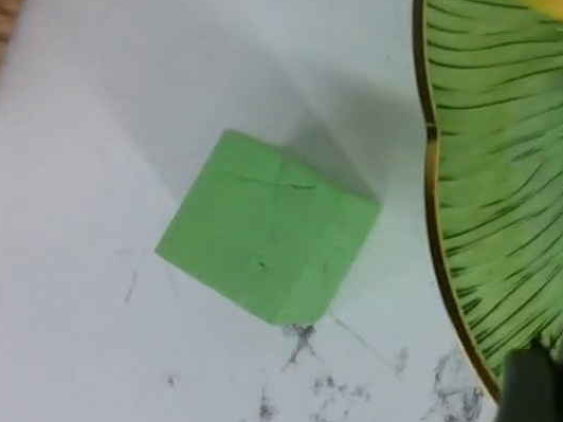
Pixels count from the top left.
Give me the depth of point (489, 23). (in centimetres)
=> approximately 22cm
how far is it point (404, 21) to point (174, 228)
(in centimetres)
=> approximately 8cm
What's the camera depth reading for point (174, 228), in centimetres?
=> approximately 24cm
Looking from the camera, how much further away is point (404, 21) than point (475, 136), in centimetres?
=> approximately 4cm
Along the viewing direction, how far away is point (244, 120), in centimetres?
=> approximately 27cm
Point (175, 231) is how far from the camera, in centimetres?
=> approximately 24cm
